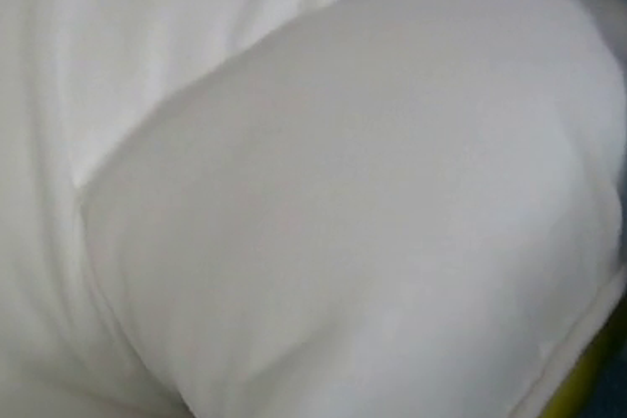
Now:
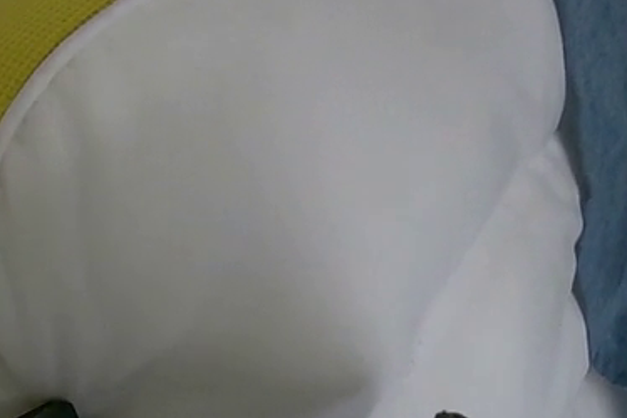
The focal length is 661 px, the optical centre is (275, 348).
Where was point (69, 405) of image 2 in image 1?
moved
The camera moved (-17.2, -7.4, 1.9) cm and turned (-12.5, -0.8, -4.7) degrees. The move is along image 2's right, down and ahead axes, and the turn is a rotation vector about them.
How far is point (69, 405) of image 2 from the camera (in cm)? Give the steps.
Same point in image 1: it moved, so can't triangulate
Estimated depth ≈ 12.7 cm
